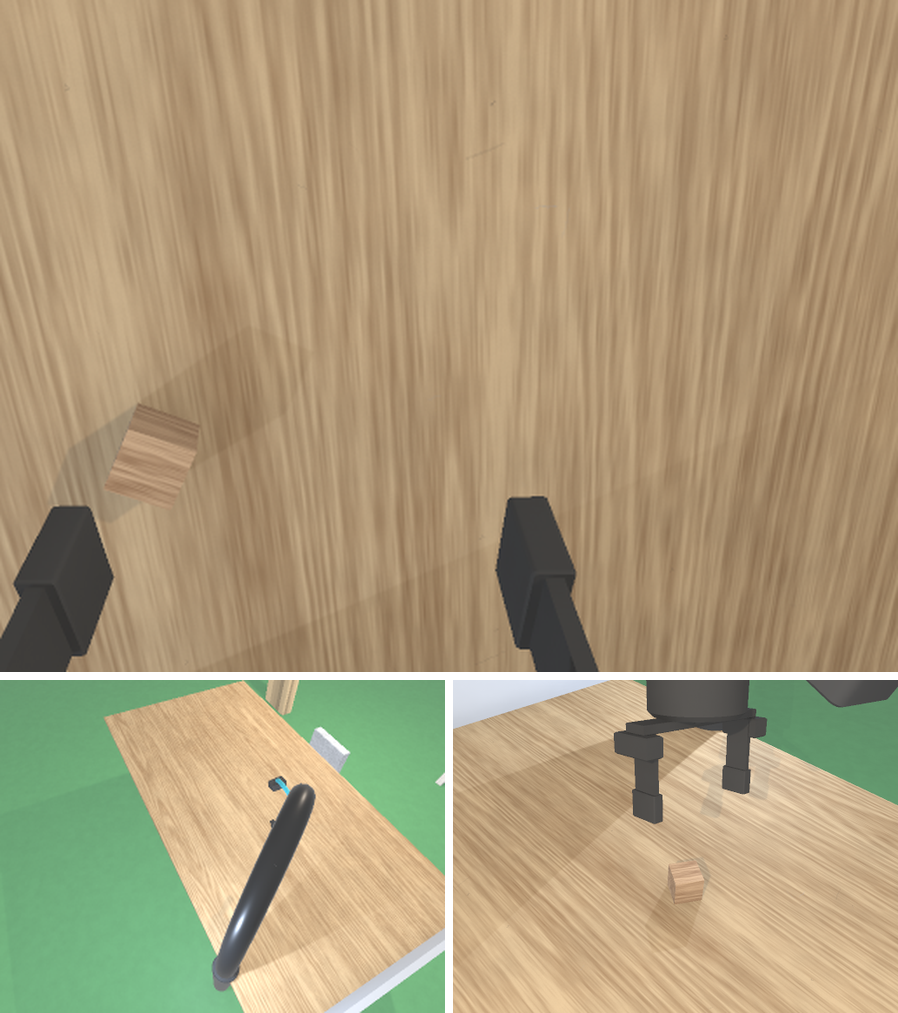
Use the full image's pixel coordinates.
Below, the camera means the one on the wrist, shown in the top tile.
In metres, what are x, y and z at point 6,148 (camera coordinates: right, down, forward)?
(-0.181, -0.077, 0.230)

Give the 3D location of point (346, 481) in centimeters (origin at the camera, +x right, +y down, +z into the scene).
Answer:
(-5.6, 7.7, 32.1)

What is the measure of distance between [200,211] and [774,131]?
0.926 ft

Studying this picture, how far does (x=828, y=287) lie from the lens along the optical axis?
1.267 ft

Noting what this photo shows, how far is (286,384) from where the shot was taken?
0.30 metres

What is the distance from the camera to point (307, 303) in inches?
11.41

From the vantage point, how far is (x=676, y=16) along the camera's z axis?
314 mm

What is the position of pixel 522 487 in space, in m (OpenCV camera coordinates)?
(0.037, 0.085, 0.358)

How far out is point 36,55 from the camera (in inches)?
8.93

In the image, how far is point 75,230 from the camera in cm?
24.7

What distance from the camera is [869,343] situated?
1.335 ft

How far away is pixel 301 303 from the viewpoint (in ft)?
0.95

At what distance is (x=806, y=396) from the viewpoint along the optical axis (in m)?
0.40
